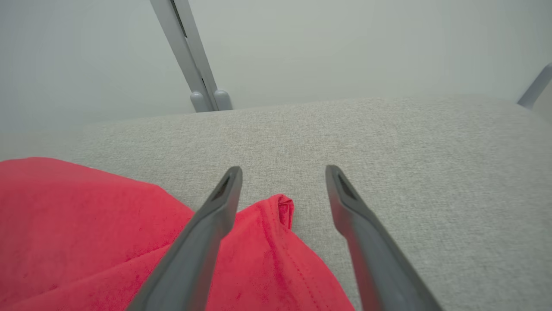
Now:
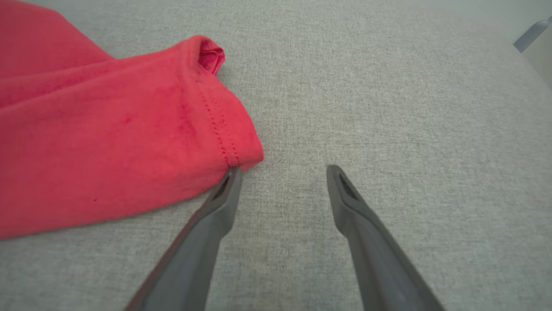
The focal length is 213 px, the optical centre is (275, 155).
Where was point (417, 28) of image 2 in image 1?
[446, 130]
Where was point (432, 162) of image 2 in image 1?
[503, 287]
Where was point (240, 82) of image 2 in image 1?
[307, 223]
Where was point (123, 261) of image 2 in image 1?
out of view
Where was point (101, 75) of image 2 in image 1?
hidden
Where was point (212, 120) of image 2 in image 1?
[305, 291]
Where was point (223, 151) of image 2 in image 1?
out of view
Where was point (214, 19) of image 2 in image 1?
[269, 157]
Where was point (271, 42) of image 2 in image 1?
[322, 174]
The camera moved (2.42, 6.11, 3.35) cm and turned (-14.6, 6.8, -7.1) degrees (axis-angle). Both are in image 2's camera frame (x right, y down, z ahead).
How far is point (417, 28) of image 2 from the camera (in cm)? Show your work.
Same point in image 1: (446, 130)
Lens distortion: small
With the camera's turn undone = (446, 130) rotated by (14.6, -6.8, 7.1) degrees = (420, 97)
Disparity in y = 97 - 28 = 69 px
Pixels from centre = 97 - 155 = -58 px
Depth = (focal length * move down - pixels from centre * move ahead) / disparity = (213 * 6.11 - (-58) * 3.35) / 69 = (1301.43 - (-194.3)) / 69 = 1495.73 / 69 = 21.7 cm
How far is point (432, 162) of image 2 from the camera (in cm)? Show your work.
Same point in image 1: (503, 287)
Lens distortion: too large to triangulate
Depth by eye ≈ 13.1 cm
